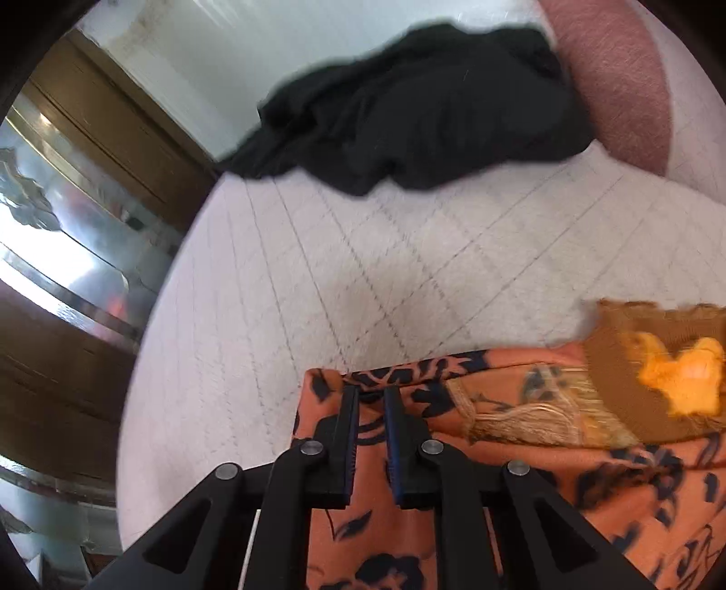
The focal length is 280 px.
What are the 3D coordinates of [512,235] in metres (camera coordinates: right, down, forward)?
(0.087, -0.050, 0.145)

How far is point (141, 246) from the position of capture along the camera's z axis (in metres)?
0.538

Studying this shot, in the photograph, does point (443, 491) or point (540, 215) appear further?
point (540, 215)

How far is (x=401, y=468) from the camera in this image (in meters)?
0.071

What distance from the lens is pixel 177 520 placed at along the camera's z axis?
1.69 inches

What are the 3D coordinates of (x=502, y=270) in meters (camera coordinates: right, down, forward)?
(0.074, -0.026, 0.140)

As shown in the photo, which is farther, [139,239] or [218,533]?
[139,239]

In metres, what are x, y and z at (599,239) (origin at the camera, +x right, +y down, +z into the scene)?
(0.141, -0.048, 0.121)

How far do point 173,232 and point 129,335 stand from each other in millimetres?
307

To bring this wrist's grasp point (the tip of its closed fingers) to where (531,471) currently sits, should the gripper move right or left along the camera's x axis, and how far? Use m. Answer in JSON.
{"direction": "right", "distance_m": 0.046}

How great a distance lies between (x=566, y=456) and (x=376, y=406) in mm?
86

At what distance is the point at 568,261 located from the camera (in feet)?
0.410

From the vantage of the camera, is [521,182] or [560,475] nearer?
[560,475]

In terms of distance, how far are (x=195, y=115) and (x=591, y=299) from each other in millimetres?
938

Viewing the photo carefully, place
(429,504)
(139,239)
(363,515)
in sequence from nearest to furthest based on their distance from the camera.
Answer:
(429,504) → (363,515) → (139,239)

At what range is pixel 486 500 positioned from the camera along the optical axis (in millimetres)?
62

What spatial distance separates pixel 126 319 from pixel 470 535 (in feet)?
2.626

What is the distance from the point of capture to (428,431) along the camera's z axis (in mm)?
87

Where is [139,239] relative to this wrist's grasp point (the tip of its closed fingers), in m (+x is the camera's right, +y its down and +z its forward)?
(-0.600, -0.245, 0.400)

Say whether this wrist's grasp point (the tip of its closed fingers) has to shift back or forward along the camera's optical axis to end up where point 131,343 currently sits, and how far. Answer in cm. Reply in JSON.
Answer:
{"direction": "forward", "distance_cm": 40.6}

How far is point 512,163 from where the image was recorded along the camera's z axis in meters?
0.163

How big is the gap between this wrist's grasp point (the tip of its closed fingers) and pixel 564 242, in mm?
142

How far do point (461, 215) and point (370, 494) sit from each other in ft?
0.547

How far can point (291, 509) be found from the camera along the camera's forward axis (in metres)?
0.052

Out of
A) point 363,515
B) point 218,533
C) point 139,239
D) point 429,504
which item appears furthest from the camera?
point 139,239

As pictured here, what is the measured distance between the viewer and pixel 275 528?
4.6 centimetres

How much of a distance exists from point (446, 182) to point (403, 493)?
19.1 centimetres
